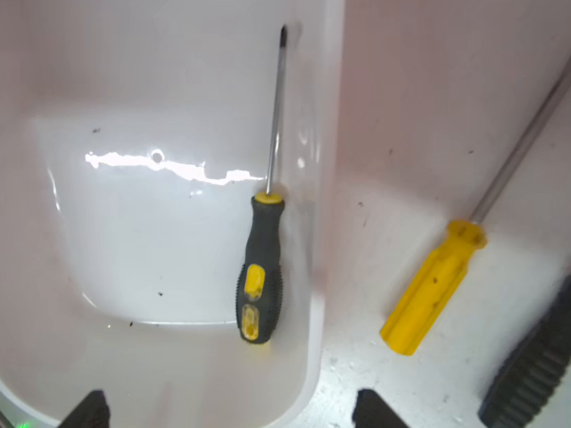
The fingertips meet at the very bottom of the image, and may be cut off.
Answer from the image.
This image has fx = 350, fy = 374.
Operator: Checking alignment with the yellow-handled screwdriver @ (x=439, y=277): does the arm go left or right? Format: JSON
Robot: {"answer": "right"}
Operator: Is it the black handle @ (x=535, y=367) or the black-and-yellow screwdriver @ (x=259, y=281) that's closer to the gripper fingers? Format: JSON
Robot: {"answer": "black-and-yellow screwdriver"}
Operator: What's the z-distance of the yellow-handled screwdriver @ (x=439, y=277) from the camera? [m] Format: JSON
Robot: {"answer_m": 0.162}
